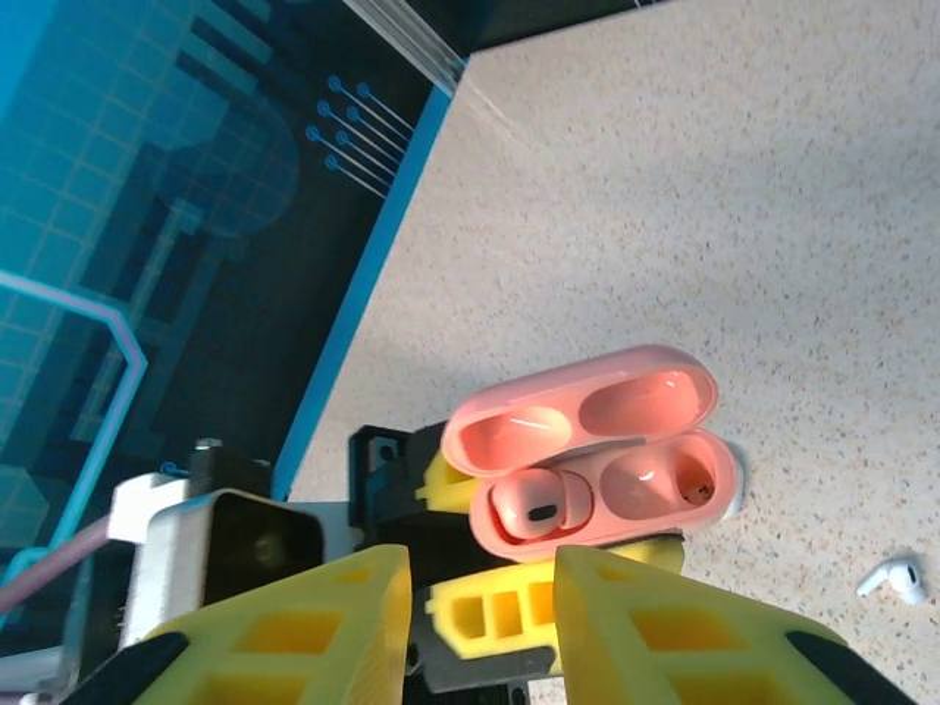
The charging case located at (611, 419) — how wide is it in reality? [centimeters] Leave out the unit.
5.2
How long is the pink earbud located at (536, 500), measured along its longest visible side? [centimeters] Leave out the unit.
2.1
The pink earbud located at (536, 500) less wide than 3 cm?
Yes
